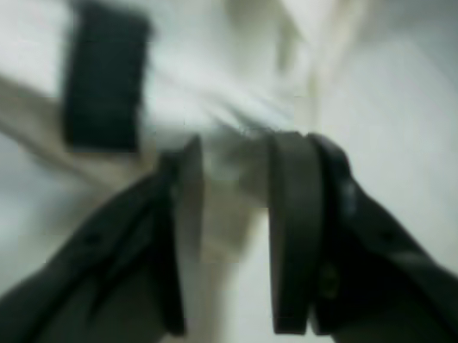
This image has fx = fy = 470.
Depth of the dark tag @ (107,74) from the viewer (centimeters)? 12.1
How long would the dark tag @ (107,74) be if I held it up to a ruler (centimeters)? 3.9
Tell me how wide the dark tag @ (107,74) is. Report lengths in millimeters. 21
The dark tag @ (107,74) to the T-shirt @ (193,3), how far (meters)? 0.029
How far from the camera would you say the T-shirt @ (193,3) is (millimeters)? 124
